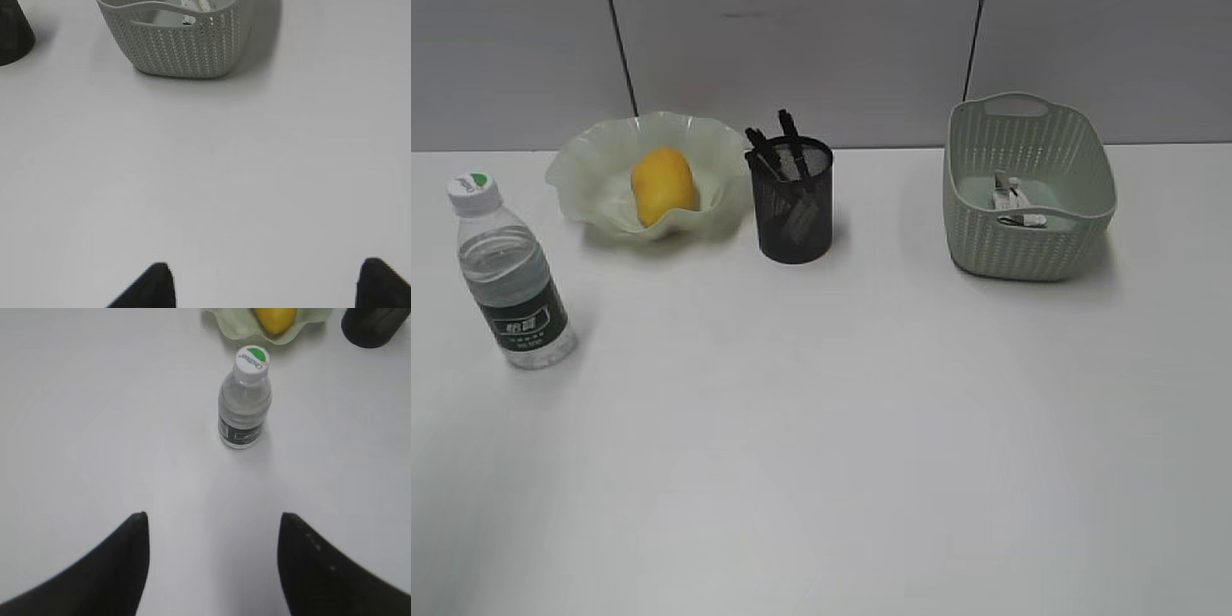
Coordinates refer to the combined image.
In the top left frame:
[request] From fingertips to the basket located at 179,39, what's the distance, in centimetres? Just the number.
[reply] 38.1
